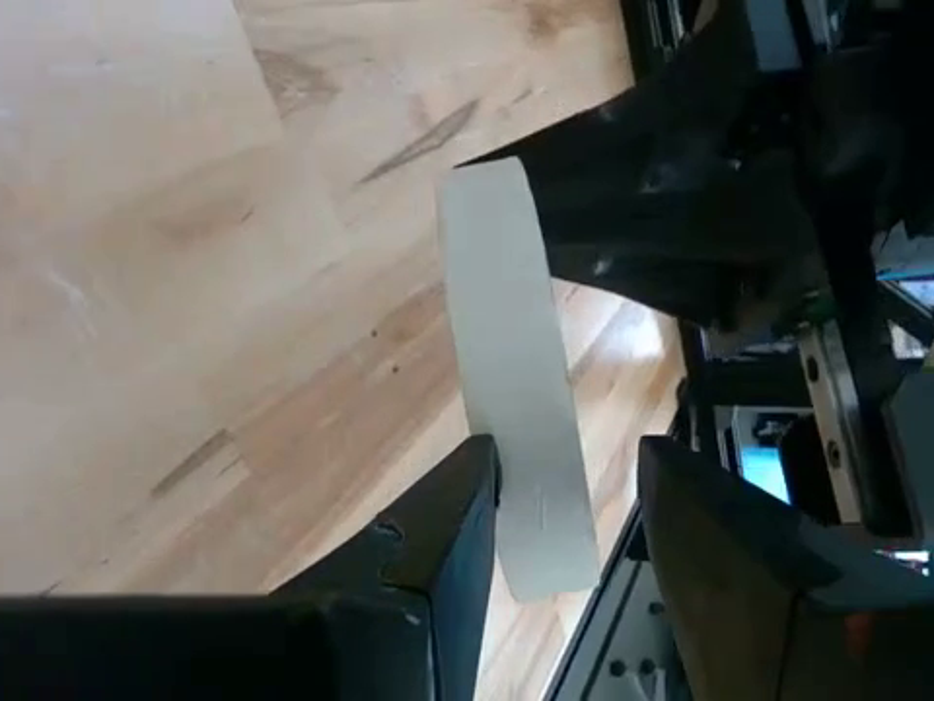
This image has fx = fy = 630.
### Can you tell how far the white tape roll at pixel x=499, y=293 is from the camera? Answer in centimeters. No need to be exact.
Roughly 11 centimeters.

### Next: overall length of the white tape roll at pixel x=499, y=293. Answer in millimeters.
Looks like 83 millimeters.

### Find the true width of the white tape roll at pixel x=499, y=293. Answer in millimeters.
Somewhere near 17 millimeters.

